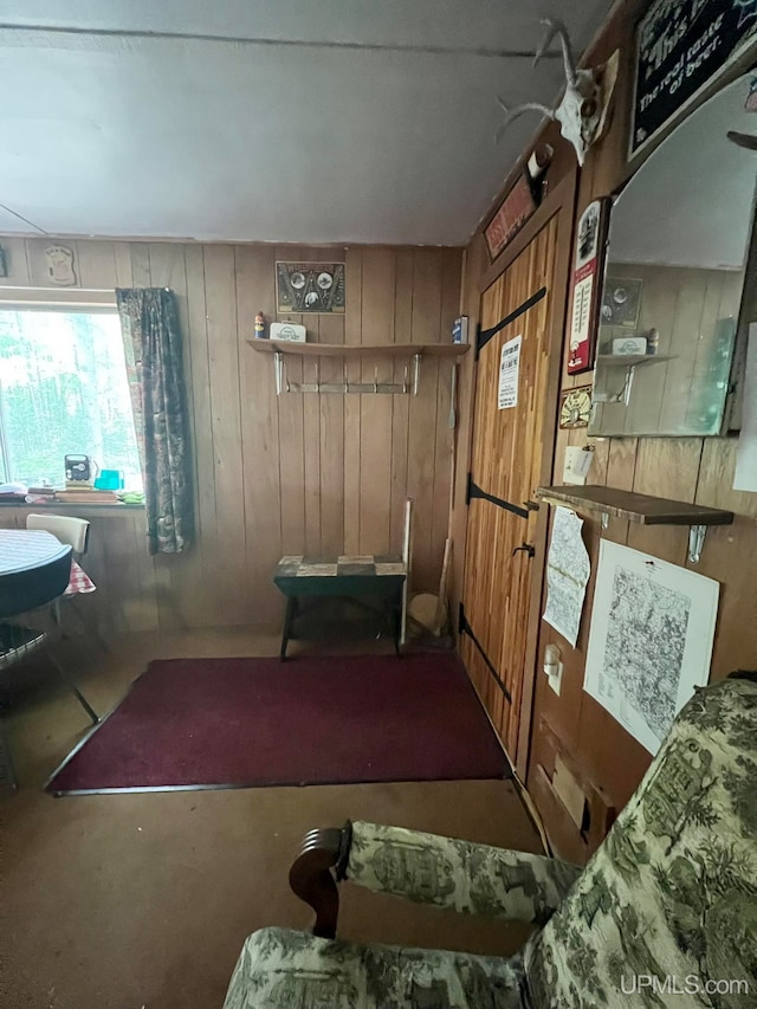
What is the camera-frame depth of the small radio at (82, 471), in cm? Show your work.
Edges: (80, 454), (80, 488)
Actual span parallel to the image plane: about 22.7 cm
Span in the image = 488 - 454 = 34 px
Focal length: about 420 px
Depth = focal length * actual span / span in the image = 420 * 22.7 / 34 = 280.4 cm
